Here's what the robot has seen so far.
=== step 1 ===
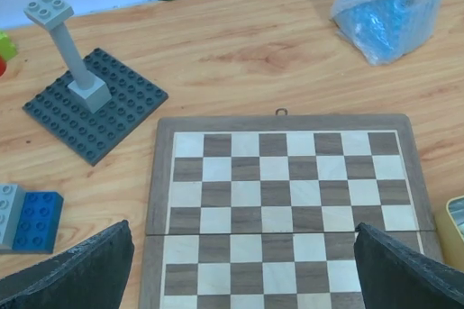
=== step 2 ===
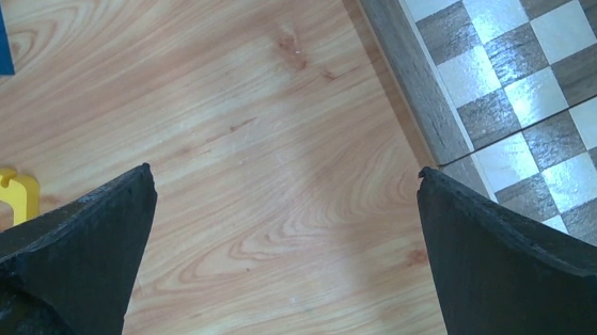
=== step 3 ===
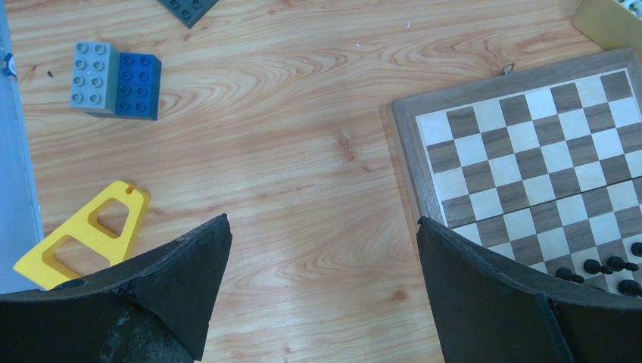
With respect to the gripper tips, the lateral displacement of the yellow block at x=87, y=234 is 23 cm to the left.
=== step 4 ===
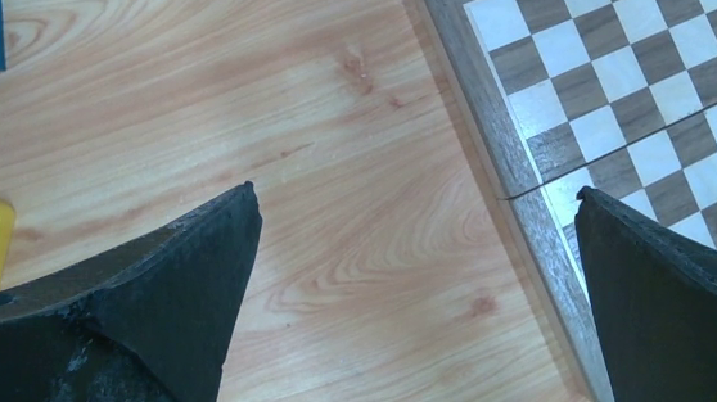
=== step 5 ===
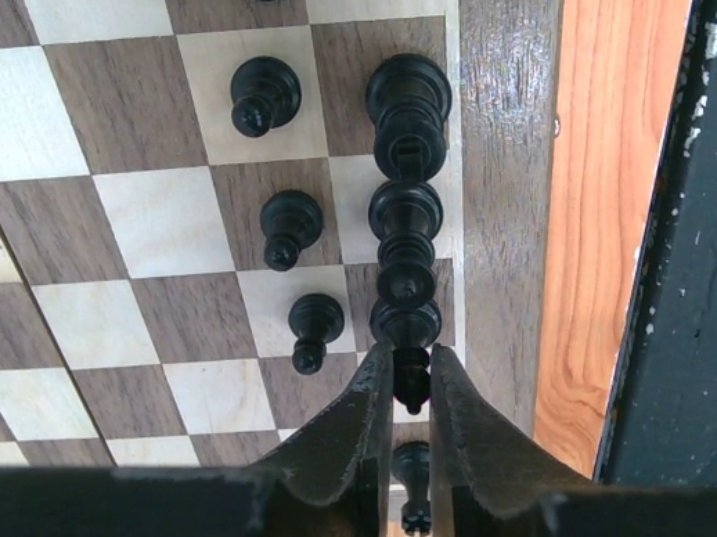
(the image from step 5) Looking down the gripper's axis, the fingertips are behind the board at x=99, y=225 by 3 cm.
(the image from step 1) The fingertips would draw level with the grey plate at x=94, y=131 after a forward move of 26 cm.
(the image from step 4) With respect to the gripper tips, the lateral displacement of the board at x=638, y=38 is 14 cm to the right.
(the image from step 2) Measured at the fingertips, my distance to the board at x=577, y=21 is 23 cm.
